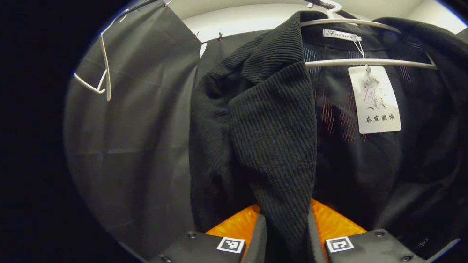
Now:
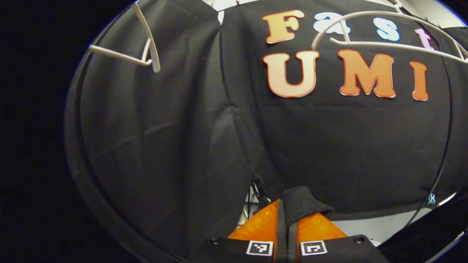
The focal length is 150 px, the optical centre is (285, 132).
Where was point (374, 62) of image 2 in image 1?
hidden
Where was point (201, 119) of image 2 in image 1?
[163, 152]
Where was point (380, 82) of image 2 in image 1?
hidden
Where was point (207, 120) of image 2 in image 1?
[168, 155]
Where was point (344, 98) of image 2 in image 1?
hidden
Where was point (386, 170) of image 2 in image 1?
hidden
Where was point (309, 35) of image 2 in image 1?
hidden
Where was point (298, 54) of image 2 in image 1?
hidden
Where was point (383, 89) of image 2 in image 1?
hidden
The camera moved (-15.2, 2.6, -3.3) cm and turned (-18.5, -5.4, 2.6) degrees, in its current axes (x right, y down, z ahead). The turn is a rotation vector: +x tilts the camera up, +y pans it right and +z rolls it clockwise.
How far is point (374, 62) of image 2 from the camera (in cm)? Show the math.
In image 1: hidden, so can't triangulate
Depth ≈ 67.4 cm
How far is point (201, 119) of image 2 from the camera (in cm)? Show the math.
In image 1: (163, 152)
Lens distortion: too large to triangulate
Depth ≈ 72.1 cm
